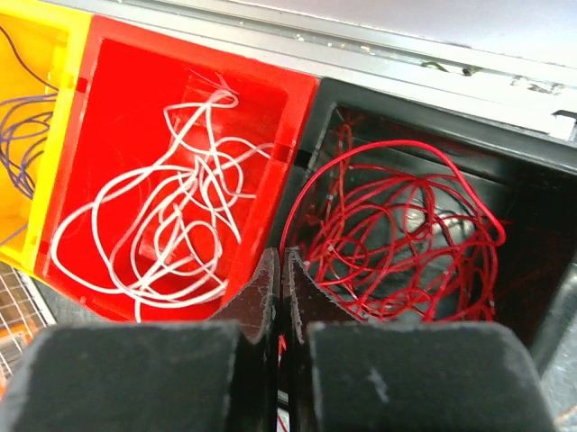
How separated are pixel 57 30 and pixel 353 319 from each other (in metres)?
0.204

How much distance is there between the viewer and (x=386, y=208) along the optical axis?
21.0 cm

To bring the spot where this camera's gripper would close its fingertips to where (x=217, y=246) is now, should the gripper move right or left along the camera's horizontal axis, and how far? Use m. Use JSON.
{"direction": "left", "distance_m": 0.045}

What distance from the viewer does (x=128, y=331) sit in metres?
0.033

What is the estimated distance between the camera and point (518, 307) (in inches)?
6.00

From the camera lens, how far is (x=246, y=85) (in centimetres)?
17.0

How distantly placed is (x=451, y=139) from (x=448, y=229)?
0.280 ft

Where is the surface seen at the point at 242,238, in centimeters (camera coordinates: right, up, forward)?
(-2.0, -1.0, 16.0)

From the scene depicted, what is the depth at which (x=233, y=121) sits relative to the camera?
237mm

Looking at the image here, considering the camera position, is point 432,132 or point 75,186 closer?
point 432,132

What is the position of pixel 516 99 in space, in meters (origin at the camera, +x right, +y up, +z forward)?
(0.156, 0.080, 0.237)

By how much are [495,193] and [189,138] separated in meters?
0.195

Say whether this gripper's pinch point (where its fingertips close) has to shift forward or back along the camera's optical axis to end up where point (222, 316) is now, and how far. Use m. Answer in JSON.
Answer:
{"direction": "back", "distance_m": 0.067}

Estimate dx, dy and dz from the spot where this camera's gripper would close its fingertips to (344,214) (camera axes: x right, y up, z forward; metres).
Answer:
(0.037, 0.019, 0.061)

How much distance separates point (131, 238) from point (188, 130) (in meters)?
0.086

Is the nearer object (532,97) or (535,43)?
(535,43)

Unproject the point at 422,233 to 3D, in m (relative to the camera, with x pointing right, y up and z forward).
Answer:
(0.080, -0.010, 0.208)

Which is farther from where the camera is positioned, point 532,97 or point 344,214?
point 532,97

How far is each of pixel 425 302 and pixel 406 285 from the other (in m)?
0.015

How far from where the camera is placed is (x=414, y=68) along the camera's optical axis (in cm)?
25.4

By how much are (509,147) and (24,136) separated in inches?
11.66

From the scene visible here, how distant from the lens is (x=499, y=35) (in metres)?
0.217

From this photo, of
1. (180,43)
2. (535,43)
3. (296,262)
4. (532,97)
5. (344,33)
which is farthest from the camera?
(344,33)

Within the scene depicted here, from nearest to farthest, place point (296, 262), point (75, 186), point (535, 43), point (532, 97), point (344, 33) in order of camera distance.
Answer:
point (296, 262) < point (75, 186) < point (535, 43) < point (532, 97) < point (344, 33)

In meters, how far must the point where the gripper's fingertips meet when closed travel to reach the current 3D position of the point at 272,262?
0.019

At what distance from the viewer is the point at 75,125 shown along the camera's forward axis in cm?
17.9

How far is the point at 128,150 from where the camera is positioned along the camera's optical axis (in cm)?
21.3
